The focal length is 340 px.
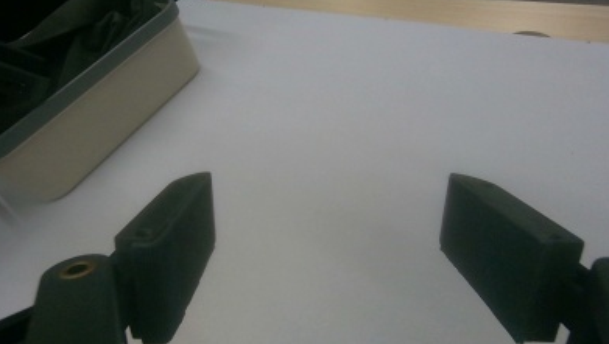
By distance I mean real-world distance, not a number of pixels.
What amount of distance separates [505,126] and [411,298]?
0.548 feet

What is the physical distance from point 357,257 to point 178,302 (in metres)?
0.187

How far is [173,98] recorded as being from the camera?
16.33 inches

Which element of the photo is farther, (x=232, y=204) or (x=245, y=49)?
(x=245, y=49)

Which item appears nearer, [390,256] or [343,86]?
[390,256]

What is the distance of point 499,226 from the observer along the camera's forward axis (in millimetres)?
78

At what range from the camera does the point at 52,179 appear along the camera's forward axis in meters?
0.331

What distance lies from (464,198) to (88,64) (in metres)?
0.381

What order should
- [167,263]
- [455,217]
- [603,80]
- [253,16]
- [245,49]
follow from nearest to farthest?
[167,263], [455,217], [603,80], [245,49], [253,16]

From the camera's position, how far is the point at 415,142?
295 millimetres

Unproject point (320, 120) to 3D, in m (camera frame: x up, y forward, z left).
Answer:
(0.051, 0.336, -0.015)

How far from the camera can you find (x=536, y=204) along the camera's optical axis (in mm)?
240

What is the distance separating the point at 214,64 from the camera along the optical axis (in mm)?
442

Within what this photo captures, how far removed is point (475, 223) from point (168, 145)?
13.39 inches

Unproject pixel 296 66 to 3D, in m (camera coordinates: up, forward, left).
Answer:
(0.126, 0.400, 0.009)

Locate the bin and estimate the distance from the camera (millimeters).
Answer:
[84,131], 340 millimeters

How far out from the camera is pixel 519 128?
0.920 ft

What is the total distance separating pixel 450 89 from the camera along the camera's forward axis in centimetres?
32.3
